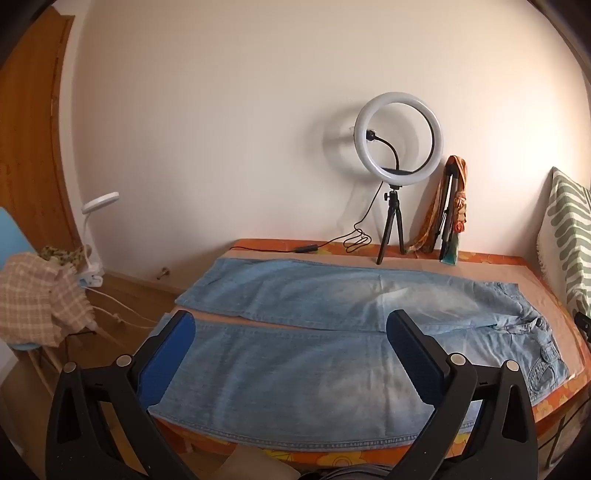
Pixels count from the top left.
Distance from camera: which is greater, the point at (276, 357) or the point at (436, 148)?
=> I think the point at (436, 148).
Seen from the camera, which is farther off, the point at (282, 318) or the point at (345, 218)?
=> I'd go with the point at (345, 218).
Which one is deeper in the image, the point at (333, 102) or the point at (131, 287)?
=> The point at (131, 287) sits farther back.
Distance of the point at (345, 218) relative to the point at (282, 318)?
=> Somewhere around 398 mm.
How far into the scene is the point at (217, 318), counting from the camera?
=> I'd say 449 mm.
